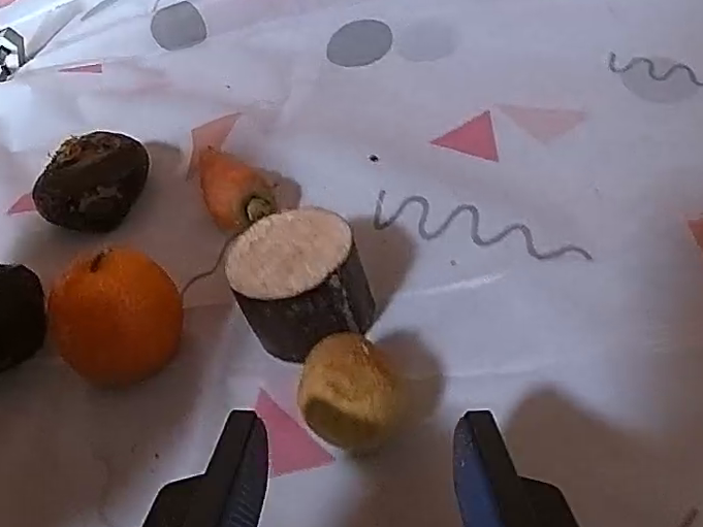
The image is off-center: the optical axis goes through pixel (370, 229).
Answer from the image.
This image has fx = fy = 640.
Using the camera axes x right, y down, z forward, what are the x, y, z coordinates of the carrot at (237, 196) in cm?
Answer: (-3.8, -1.9, 19.9)
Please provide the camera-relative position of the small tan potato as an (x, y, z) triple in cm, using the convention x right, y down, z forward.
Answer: (-0.2, 2.8, 13.7)
